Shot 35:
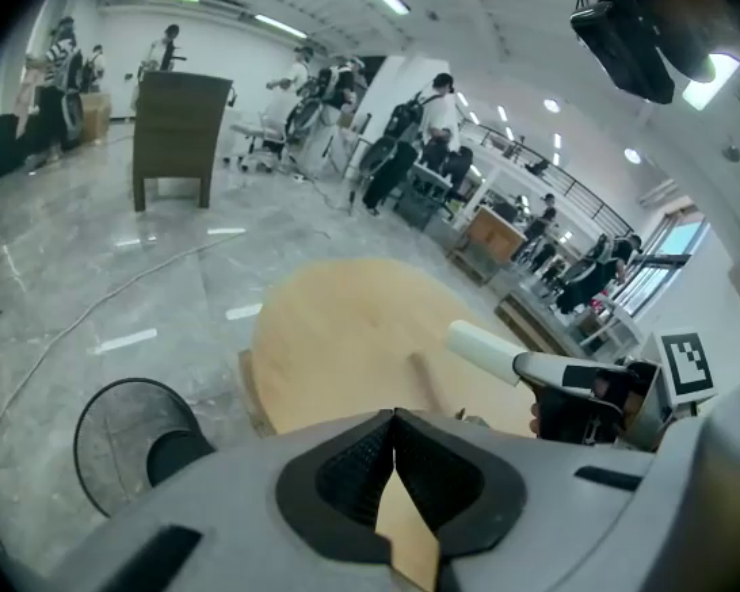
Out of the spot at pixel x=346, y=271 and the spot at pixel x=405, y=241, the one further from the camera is the spot at pixel x=405, y=241.
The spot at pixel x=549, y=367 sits 0.4 feet from the camera.
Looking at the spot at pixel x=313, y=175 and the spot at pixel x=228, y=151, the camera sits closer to the spot at pixel x=228, y=151.
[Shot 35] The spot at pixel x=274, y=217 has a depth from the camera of 4.3 feet.
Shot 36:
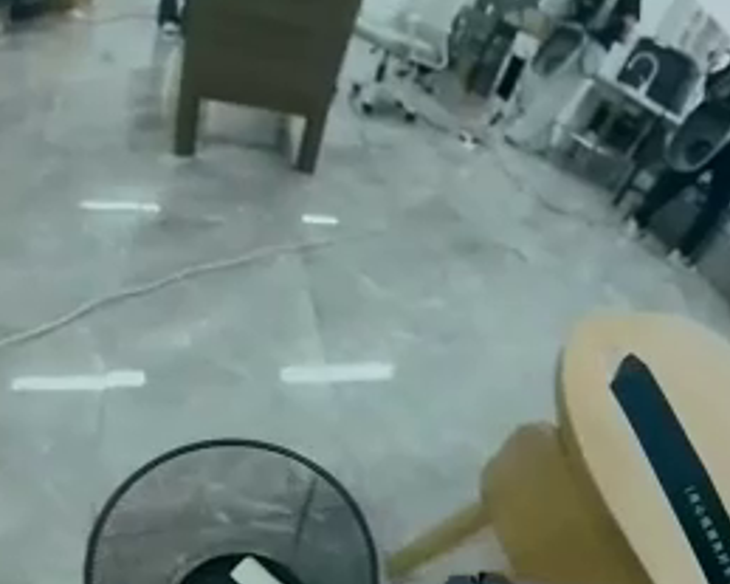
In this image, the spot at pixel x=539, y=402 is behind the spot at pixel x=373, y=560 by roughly 1.9 feet.
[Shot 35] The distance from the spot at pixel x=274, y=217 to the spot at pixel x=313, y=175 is 5.6 feet.
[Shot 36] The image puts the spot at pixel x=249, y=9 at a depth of 3.7 feet.
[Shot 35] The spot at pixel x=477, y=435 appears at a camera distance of 0.2 feet.
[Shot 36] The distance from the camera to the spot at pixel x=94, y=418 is 2.0 feet.
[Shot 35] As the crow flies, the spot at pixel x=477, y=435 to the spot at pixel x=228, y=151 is 9.7 feet.
